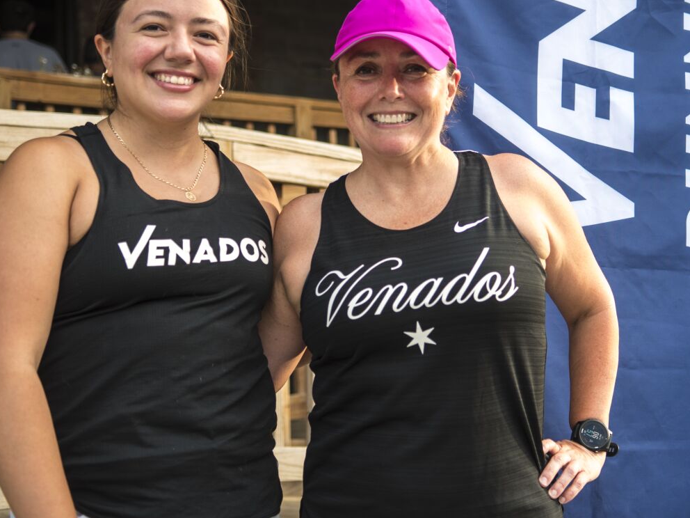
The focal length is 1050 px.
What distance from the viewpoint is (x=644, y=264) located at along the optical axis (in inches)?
121

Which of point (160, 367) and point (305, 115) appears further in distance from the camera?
point (305, 115)

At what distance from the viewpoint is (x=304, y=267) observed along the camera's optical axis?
194 centimetres

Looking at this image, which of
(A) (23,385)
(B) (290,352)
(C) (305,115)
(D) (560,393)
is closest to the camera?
(A) (23,385)

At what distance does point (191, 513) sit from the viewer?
1.77 metres

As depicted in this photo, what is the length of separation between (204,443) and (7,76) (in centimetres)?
419

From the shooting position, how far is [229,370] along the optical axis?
1.83m

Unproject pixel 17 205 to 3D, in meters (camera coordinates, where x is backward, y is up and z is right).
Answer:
(-1.69, 0.09, -0.51)

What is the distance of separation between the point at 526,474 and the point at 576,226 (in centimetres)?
51

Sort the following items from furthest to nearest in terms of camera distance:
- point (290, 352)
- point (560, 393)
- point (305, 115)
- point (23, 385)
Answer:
1. point (305, 115)
2. point (560, 393)
3. point (290, 352)
4. point (23, 385)

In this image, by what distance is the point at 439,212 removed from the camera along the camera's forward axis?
1.92m

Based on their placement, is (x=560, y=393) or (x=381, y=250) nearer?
(x=381, y=250)

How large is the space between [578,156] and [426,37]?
3.75 ft

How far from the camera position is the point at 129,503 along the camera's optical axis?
1.74 metres

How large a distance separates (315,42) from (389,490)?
9091 mm

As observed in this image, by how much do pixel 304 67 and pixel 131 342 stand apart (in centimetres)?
891

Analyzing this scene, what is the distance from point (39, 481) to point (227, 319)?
0.39 meters

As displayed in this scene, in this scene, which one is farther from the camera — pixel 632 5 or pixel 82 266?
pixel 632 5

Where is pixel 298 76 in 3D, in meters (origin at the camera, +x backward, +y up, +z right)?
(-10.37, 1.81, -0.46)

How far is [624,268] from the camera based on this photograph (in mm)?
3044

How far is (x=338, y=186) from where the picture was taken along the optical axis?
2025 mm

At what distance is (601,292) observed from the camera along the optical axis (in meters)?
2.12

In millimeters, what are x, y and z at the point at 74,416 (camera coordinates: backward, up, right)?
(-1754, -251, -431)
